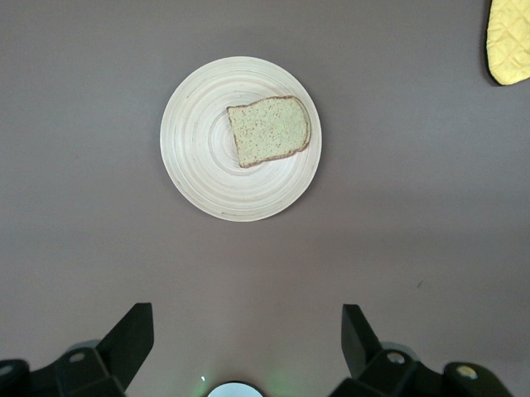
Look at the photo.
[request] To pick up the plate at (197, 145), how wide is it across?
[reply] 11.9in
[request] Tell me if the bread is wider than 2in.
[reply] Yes
